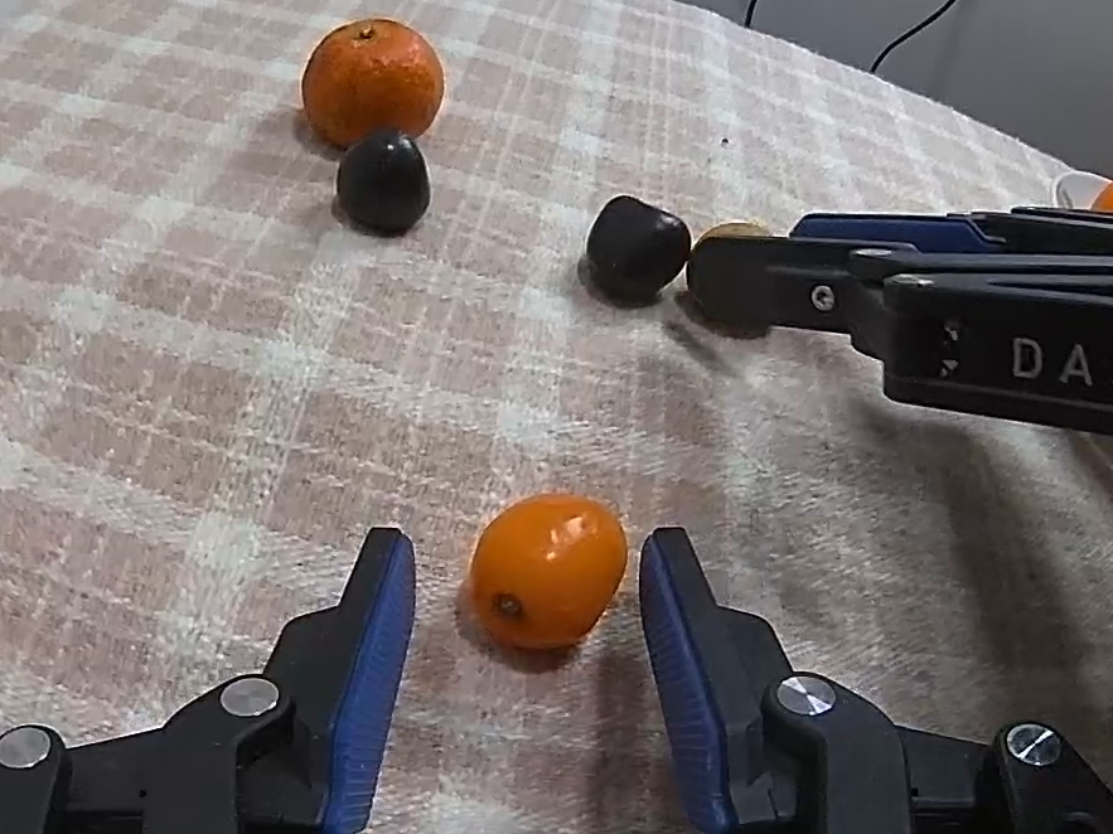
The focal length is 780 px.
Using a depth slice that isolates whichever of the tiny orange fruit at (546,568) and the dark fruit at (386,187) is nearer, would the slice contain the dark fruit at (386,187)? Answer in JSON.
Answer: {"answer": "no"}
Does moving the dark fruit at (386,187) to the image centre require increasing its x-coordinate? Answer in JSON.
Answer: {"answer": "yes"}
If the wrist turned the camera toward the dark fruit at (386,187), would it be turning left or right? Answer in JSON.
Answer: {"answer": "left"}
